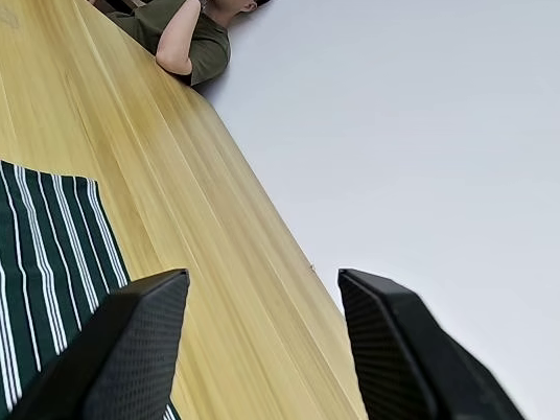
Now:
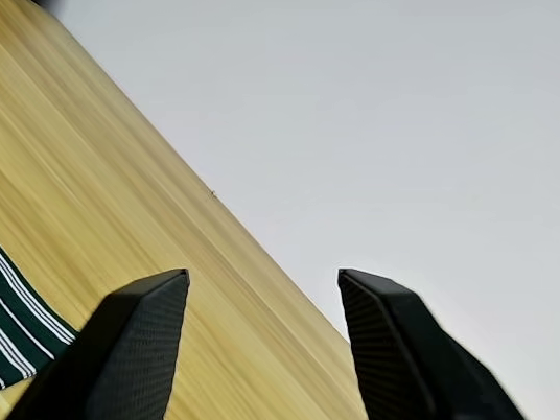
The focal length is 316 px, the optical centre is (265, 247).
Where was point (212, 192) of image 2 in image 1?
[311, 267]
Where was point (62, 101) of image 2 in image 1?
[205, 180]
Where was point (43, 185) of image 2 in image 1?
[179, 259]
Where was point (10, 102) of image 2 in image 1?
[169, 182]
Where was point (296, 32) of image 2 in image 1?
[425, 133]
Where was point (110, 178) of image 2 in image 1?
[229, 252]
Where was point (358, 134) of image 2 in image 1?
[486, 240]
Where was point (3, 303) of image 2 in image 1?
hidden
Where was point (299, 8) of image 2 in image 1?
[432, 112]
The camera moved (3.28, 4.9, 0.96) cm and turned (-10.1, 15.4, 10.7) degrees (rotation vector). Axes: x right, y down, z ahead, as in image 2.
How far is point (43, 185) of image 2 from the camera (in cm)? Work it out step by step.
Match in image 1: (179, 259)
Lens distortion: small
Corrected for the turn = (179, 259) rotated by (10.1, -15.4, -10.7) degrees = (76, 228)
Shift in y = 228 - 185 = 43 px
Pixels from centre = 228 - 247 = -19 px
Depth = (focal length × move down - pixels from centre × move ahead) / shift = (316 × 4.9 - (-19) × 0.96) / 43 = (1548.4 - (-18.24)) / 43 = 1566.64 / 43 = 36.4 cm
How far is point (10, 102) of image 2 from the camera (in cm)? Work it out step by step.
Match in image 1: (169, 182)
Lens distortion: small
Corrected for the turn = (169, 182) rotated by (10.1, -15.4, -10.7) degrees = (38, 139)
Shift in y = 139 - 102 = 37 px
Pixels from centre = 139 - 247 = -108 px
Depth = (focal length × move down - pixels from centre × move ahead) / shift = (316 × 4.9 - (-108) × 0.96) / 37 = (1548.4 - (-103.68)) / 37 = 1652.08 / 37 = 44.7 cm
